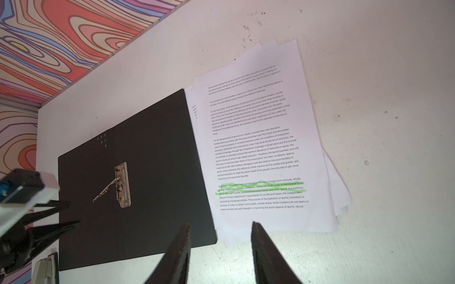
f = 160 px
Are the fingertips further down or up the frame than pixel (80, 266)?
up
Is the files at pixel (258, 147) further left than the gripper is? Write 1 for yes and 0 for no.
0
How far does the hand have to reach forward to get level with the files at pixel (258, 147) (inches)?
7.4 in
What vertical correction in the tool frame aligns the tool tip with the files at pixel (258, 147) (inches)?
down by 2.0 in
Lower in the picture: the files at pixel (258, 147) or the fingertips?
the fingertips
